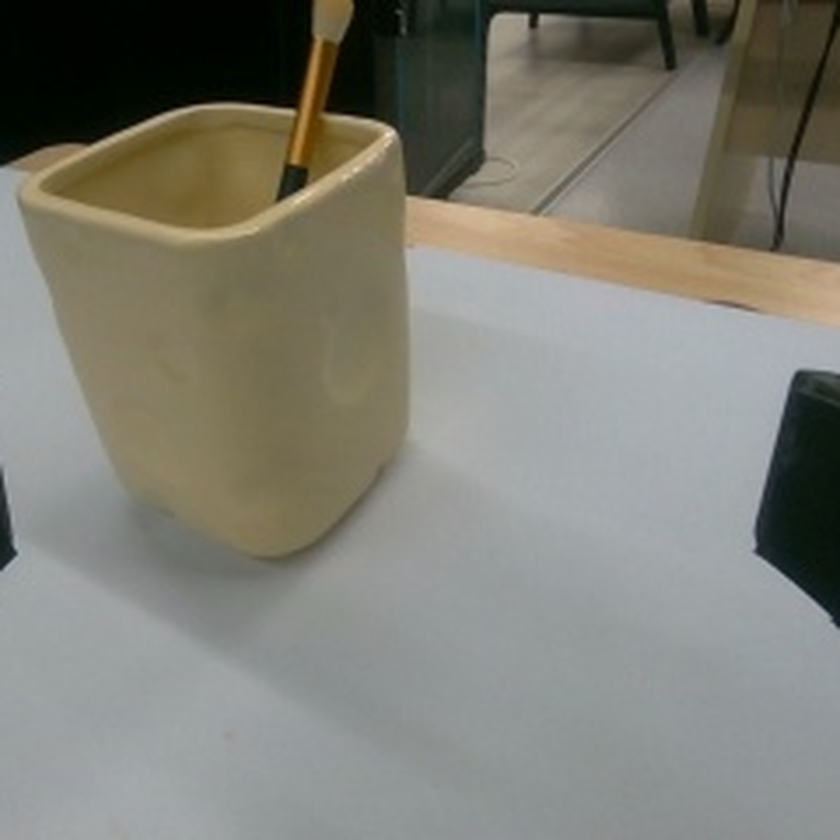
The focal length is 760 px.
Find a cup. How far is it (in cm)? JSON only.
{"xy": [225, 323], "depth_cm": 17.7}
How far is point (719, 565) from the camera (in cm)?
21.9
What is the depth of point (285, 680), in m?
0.20
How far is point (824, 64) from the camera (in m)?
1.20
